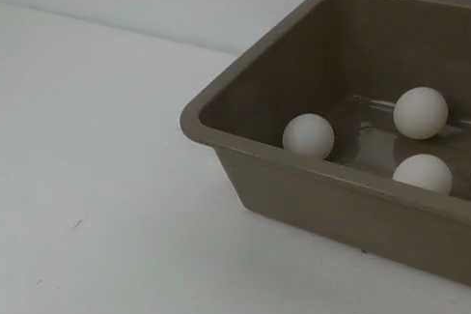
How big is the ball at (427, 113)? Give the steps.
Real size: about 3.9 cm
Endpoints: (394, 113), (448, 113)
Apparent size = 448 - 394 = 54 px
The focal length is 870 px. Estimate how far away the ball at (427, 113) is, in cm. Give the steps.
Distance from the camera = focal length * real size / apparent size = 870 * 3.9 / 54 = 62.8 cm
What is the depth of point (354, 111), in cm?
74.0
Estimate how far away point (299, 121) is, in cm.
68.1
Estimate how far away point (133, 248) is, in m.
0.68
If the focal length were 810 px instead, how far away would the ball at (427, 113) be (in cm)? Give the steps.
Distance from the camera = focal length * real size / apparent size = 810 * 3.9 / 54 = 58.5 cm
